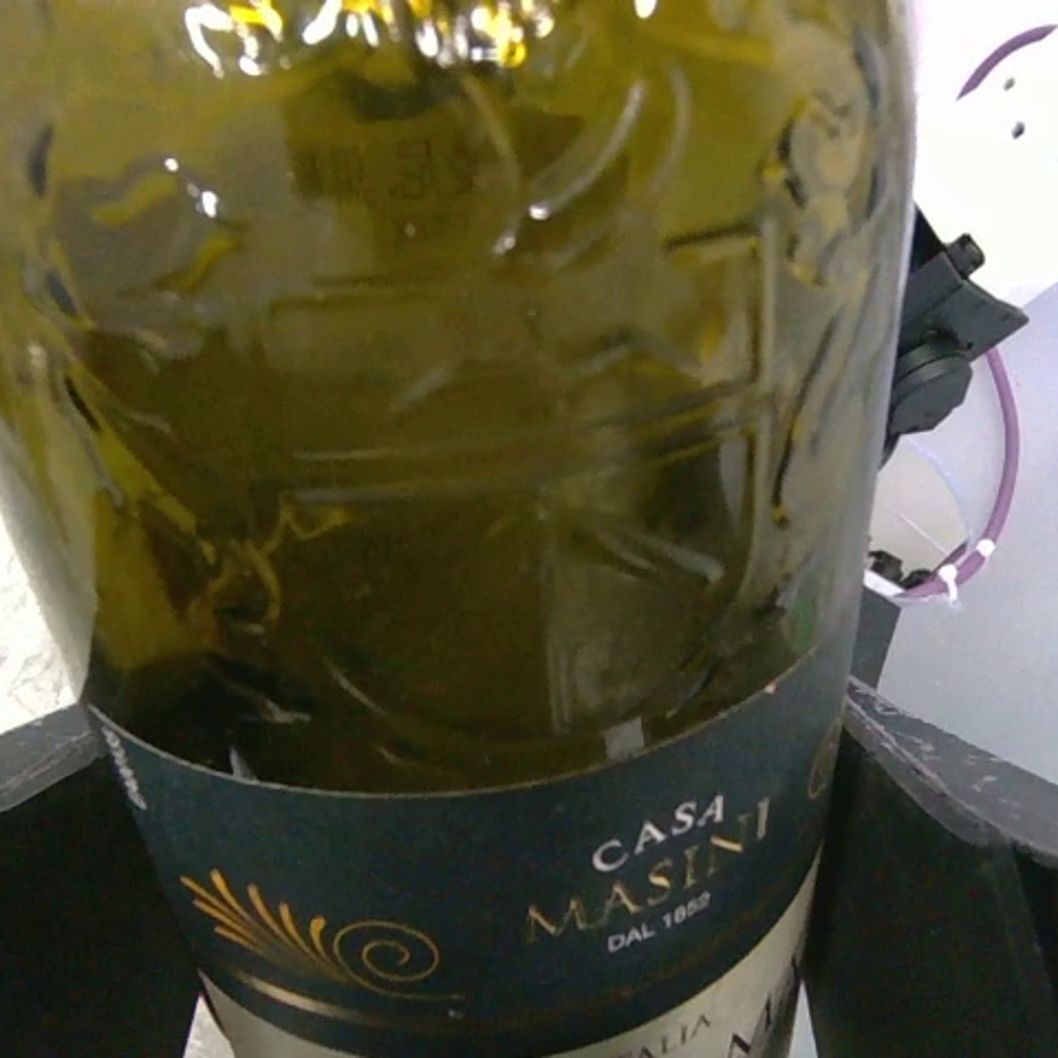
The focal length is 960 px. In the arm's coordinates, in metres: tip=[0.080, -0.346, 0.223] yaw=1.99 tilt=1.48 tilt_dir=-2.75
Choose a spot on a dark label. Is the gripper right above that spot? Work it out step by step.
Dark label: at (501, 882)
Going straight down, the gripper lands at: (353, 915)
Error right in the picture ~ -0.014 m (as if seen from straight overhead; perspective puts the point's pixel right of the landing spot)
Error up in the picture ~ -0.049 m (as if seen from straight overhead; perspective puts the point's pixel above the landing spot)
Picture right, in the arm's axes = (cos(yaw), sin(yaw)) = (cos(1.99), sin(1.99)) = (-0.407, 0.913)
Picture up, in the arm's axes = (-sin(yaw), cos(yaw)) = (-0.913, -0.407)
Move = error right * picture right + error up * picture up = -0.014 * (-0.407, 0.913) + (-0.049) * (-0.913, -0.407) = (0.050, 0.007) m
Target = tip + move = (0.080, -0.346) + (0.050, 0.007) = (0.130, -0.339) m
Distance to move = sqrt(0.050**2 + 0.007**2) = 0.050 m
Lined up (within 0.02 m)? 0.050 >= 0.02, so no
